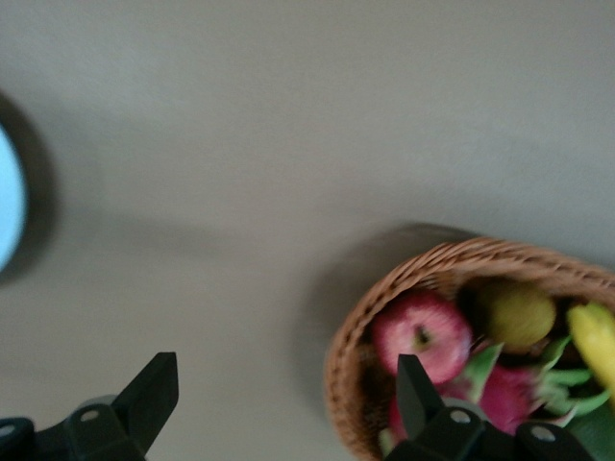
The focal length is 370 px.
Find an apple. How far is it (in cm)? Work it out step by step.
Pixel: (421, 326)
Endpoints: (395, 299), (449, 380)
Size in the image = √((449 - 395)² + (380 - 299)²) = 97 px
Actual size ≈ 6.8 cm
Depth = focal length · actual size / size in the image = 370 · 6.8 / 97 = 25.9 cm
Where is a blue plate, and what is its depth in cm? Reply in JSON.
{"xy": [13, 191], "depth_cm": 28.9}
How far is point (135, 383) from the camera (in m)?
0.123
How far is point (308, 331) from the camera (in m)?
0.360
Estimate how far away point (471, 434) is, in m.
0.097
